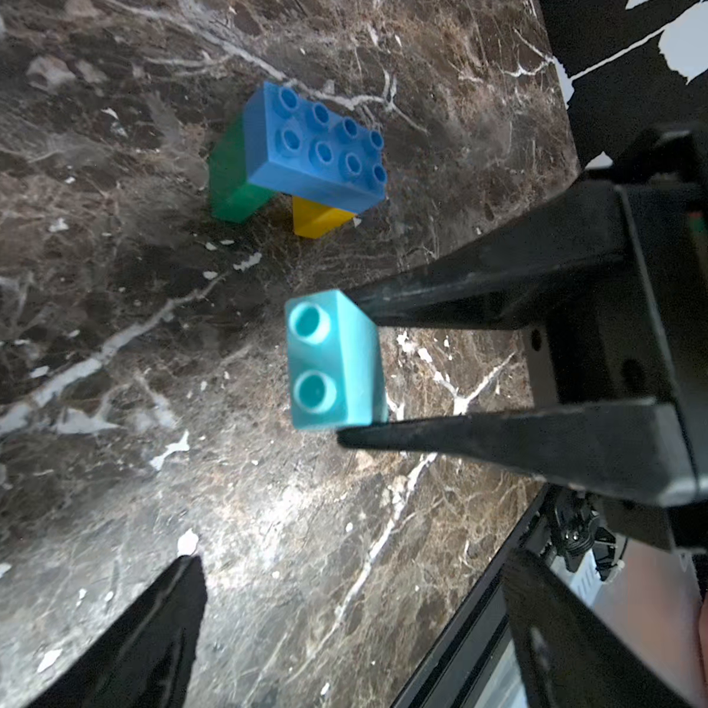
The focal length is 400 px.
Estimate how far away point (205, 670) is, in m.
0.167
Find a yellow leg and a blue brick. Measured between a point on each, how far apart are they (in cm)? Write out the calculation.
Yellow leg: pixel (313, 217), depth ≈ 21.2 cm
Blue brick: pixel (313, 156), depth ≈ 16.3 cm
Gap across the image ≈ 1.0 cm
Depth gap = 21.2 - 16.3 = 4.9 cm
Total distance = √(gap across the image² + depth gap²) = √(1.0² + 4.9²) = 5.0 cm
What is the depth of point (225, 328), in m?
0.193
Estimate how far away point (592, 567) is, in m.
0.407
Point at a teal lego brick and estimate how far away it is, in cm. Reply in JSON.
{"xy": [238, 197], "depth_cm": 17.9}
